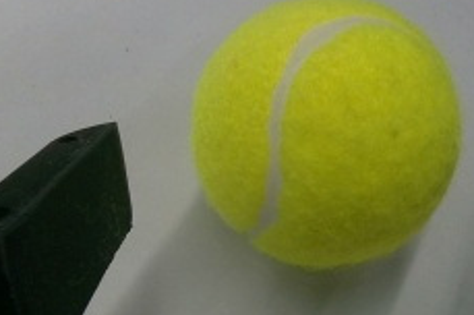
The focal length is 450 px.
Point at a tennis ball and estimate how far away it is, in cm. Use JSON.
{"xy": [326, 137], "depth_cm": 8.4}
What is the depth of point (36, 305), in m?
0.07
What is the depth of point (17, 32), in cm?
15.6
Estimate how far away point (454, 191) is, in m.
0.15
